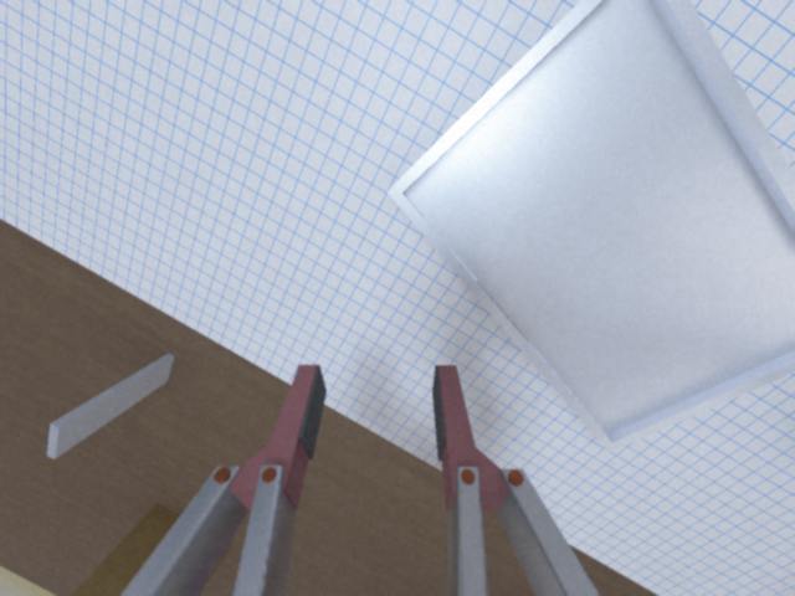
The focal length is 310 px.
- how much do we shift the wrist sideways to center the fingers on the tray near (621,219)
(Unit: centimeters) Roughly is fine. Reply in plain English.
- The lateral move that lines the hand up with the tray is 14 centimeters to the right.
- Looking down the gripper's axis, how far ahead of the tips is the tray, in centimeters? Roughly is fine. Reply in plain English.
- Looking down the gripper's axis, the fingertips are behind the tray by 8 centimeters.
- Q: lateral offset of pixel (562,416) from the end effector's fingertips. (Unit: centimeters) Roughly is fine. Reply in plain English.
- Relative to the jaws, the side-to-side position of pixel (562,416) is 13 centimeters to the right.
